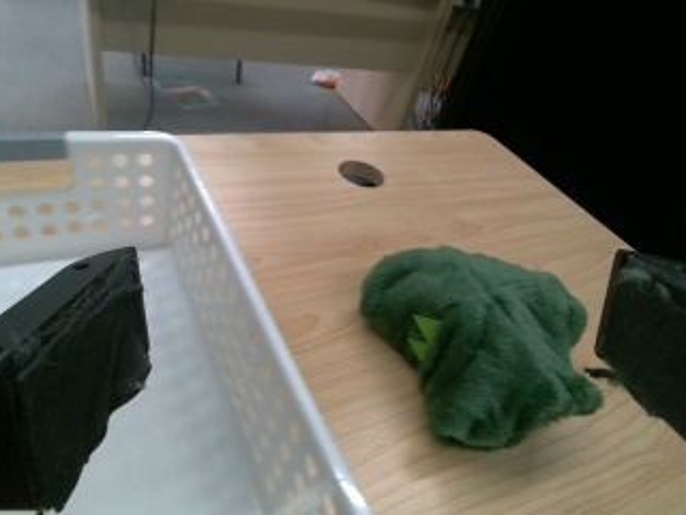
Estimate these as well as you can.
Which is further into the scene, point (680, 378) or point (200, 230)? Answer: Point (200, 230)
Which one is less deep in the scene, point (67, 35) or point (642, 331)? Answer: Point (642, 331)
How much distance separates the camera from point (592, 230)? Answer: 0.520 m
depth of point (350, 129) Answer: 2.177 m
